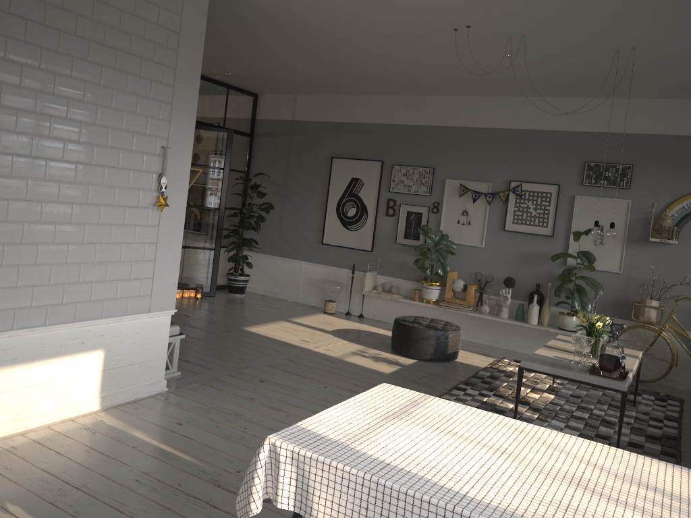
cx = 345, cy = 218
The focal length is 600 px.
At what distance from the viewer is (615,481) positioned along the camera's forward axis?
5.78 ft

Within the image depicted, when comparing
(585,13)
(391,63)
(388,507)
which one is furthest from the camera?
(391,63)

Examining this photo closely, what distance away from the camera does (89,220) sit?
3.62 metres

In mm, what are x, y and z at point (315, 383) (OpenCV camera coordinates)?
(-247, 1360, 4911)

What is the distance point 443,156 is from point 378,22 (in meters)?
3.01

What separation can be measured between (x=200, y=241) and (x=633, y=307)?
5347 mm

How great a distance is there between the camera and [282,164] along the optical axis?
8868 millimetres

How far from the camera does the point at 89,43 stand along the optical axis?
11.4 ft

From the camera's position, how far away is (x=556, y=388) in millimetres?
5519

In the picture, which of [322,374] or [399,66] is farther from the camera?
[399,66]

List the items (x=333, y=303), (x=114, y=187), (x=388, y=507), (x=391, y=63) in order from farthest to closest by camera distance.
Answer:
1. (x=333, y=303)
2. (x=391, y=63)
3. (x=114, y=187)
4. (x=388, y=507)

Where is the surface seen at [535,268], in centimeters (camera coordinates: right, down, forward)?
(222, 58, 698)

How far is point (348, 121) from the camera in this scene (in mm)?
8320

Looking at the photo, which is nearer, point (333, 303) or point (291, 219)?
point (333, 303)

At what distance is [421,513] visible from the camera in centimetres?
153

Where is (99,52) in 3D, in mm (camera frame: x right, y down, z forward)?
(-1460, -985, 3543)

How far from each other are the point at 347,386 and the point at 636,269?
3566 mm

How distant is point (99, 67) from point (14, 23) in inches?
21.1

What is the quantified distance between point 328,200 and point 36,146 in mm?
5340

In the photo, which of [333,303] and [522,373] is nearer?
[522,373]

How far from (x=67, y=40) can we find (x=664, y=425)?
5.14m

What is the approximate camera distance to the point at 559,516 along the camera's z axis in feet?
4.95

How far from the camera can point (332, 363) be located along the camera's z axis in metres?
5.57
